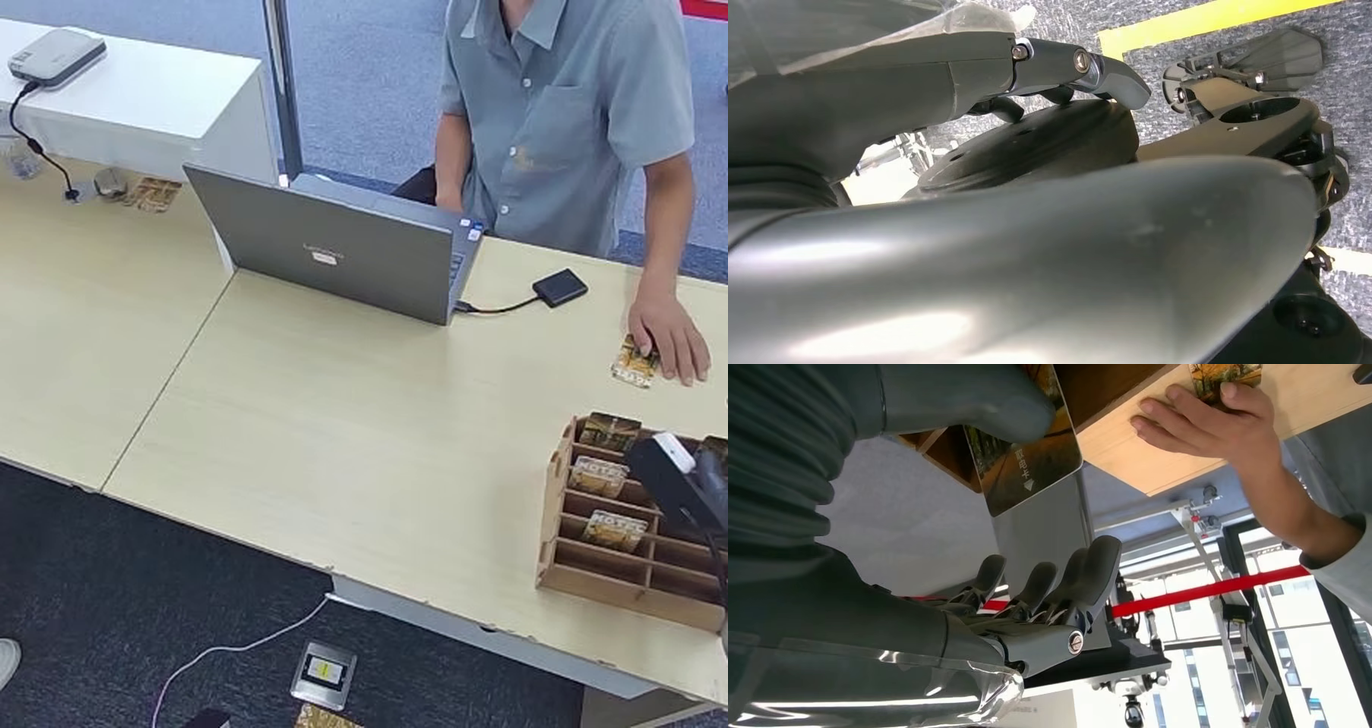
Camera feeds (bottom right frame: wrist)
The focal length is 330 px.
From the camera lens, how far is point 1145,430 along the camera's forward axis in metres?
0.349

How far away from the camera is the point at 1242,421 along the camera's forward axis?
313mm

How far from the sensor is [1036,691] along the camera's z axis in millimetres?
645

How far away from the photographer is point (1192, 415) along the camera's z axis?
0.313 metres

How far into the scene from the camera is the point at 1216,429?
1.032 ft

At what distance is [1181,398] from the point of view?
309mm

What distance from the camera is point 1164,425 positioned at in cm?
33.5

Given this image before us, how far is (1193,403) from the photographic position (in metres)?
0.308
